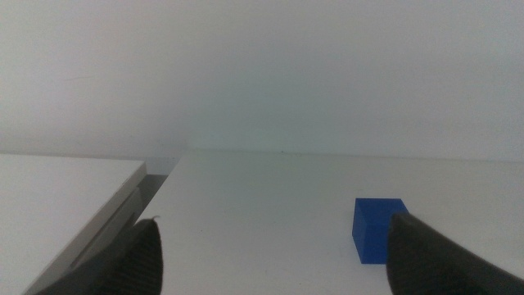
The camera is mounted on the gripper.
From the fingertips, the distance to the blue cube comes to 12.1 inches.
